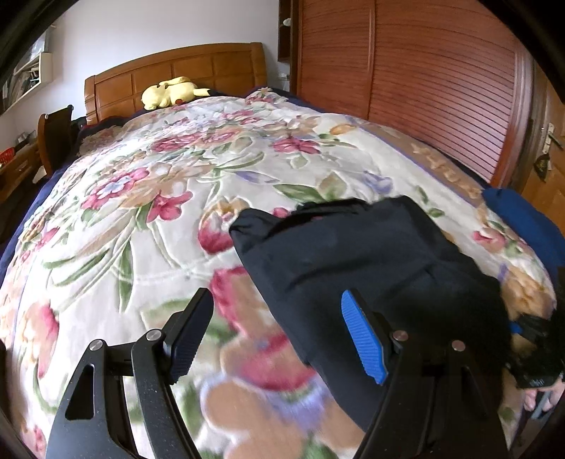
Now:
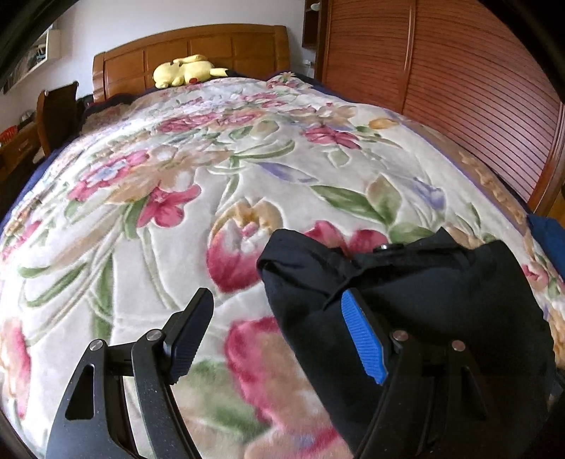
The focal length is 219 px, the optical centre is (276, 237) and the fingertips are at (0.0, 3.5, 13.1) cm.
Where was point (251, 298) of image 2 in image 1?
[227, 256]
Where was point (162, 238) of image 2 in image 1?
[167, 226]
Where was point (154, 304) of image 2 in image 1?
[163, 266]
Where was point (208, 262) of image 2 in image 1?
[199, 238]
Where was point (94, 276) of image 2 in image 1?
[116, 256]
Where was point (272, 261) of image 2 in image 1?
[237, 226]
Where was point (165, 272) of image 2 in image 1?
[170, 246]
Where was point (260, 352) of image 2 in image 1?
[232, 286]
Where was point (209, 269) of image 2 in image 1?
[200, 242]
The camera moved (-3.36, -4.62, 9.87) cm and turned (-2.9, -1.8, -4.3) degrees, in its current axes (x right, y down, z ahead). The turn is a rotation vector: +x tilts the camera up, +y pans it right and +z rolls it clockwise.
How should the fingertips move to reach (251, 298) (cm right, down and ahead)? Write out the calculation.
In image 1: (227, 256)
Lens distortion: small
Corrected for the turn = (227, 256) rotated by (2.9, 1.8, 4.3) degrees = (233, 241)
Disparity in y = 241 - 298 = -57 px
Pixels from centre = 241 - 237 = 4 px
Depth = (focal length × move down - pixels from centre × move ahead) / disparity = (219 × (-4.62) - 4 × 9.87) / (-57) = (-1011.78 - 39.48) / (-57) = -1051.26 / (-57) = 18.4 cm
Right of the camera ≈ -2.1 cm
Down from the camera ≈ 5.3 cm
Offset = (right, down, depth) - fingertips = (-2.1, 5.3, 18.4) - (0.0, 3.5, 13.1) = (-2.1, 1.8, 5.3) cm
Is that point where the fingertips would close? no
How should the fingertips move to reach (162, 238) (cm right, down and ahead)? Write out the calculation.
In image 1: (167, 226)
Lens distortion: large, but it has little effect on this depth
Corrected for the turn = (167, 226) rotated by (2.9, 1.8, 4.3) degrees = (176, 207)
Disparity in y = 207 - 238 = -31 px
Pixels from centre = 207 - 237 = -30 px
Depth = (focal length × move down - pixels from centre × move ahead) / disparity = (219 × (-4.62) - (-30) × 9.87) / (-31) = (-1011.78 - (-296.1)) / (-31) = -715.68 / (-31) = 23.1 cm
Right of the camera ≈ -13.3 cm
Down from the camera ≈ 0.1 cm
Offset = (right, down, depth) - fingertips = (-13.3, 0.1, 23.1) - (0.0, 3.5, 13.1) = (-13.3, -3.4, 10.0) cm
Is that point where the fingertips would close? no
